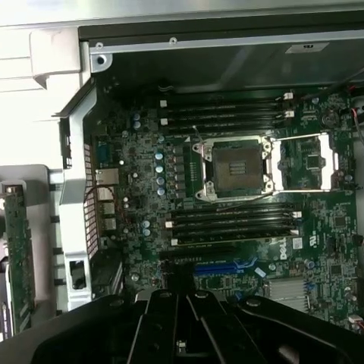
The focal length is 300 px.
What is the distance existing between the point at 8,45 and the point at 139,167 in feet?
0.73

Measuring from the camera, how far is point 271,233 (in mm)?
354

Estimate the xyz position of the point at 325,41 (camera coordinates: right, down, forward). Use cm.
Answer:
(10.1, -9.9, 21.7)

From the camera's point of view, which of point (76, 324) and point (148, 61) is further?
point (148, 61)

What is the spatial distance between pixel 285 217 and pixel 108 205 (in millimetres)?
207

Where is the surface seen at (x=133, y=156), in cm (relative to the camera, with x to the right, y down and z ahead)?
(-5.7, -3.0, 34.7)

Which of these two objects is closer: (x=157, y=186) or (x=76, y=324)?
(x=76, y=324)

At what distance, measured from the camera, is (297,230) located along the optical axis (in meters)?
0.37

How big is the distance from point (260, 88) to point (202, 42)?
0.17m

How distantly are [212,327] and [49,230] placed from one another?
0.32 meters

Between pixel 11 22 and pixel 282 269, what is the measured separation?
44.7 cm

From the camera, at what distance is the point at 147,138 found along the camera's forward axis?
34.8cm

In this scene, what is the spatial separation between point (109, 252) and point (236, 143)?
0.628ft

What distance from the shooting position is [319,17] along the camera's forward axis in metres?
0.21

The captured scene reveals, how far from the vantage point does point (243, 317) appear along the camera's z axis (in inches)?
3.92

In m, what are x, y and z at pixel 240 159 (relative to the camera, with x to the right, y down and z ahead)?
(0.068, -0.026, 0.357)

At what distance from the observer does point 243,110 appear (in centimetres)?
35.6

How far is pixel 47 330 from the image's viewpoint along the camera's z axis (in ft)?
0.27

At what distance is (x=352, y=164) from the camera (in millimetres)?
372

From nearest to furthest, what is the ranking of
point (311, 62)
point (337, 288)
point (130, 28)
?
point (130, 28), point (311, 62), point (337, 288)

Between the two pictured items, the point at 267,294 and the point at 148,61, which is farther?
the point at 267,294

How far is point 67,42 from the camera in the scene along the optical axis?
0.19 m

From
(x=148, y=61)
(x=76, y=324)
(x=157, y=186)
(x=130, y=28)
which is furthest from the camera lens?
(x=157, y=186)
